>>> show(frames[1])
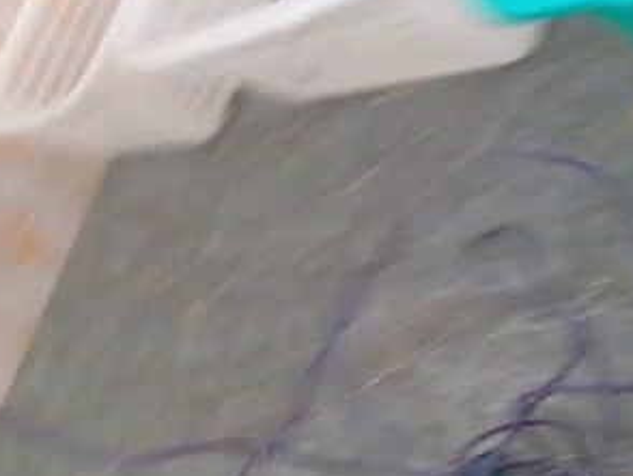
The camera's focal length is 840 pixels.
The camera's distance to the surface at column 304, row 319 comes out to 431 mm.
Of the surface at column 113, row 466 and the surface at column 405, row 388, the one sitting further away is the surface at column 113, row 466.
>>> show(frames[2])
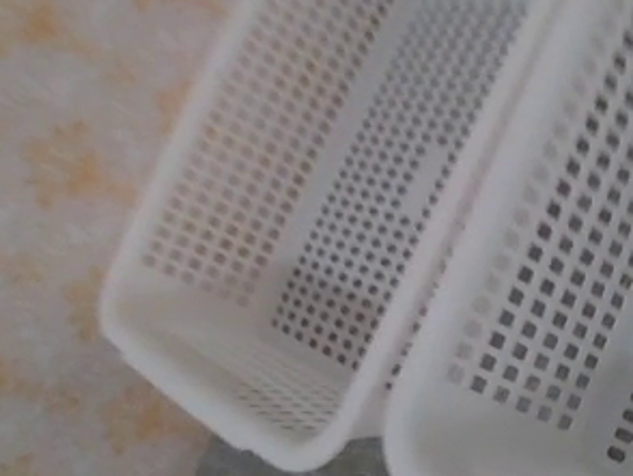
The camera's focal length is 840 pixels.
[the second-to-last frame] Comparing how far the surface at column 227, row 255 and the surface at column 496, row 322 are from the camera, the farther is the surface at column 227, row 255.
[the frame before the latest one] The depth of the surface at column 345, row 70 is 432 mm.
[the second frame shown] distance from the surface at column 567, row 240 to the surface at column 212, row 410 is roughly 197 mm
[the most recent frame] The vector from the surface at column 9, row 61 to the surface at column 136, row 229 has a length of 122 mm.
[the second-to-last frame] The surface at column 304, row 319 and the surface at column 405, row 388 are 92 mm apart.
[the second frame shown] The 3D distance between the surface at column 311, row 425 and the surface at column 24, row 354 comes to 236 mm.
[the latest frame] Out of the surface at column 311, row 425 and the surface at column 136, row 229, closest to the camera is the surface at column 311, row 425.
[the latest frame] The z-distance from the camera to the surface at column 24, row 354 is 567 mm.
